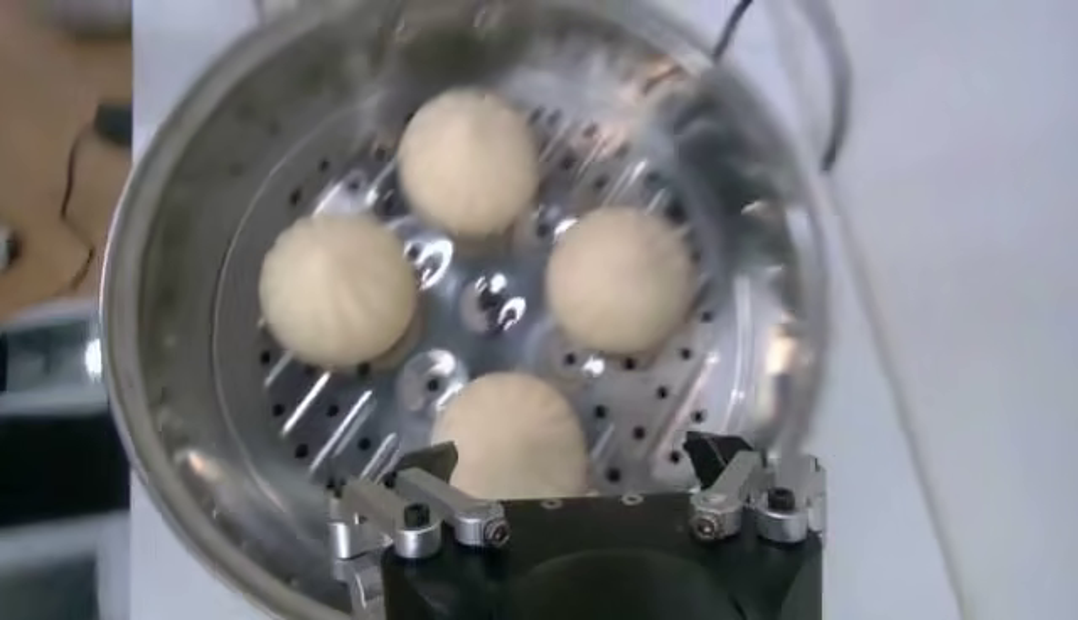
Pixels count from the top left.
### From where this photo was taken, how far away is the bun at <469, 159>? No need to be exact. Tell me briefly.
The bun at <469, 159> is at a depth of 0.27 meters.

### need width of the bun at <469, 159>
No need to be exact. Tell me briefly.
The bun at <469, 159> has a width of 0.07 meters.

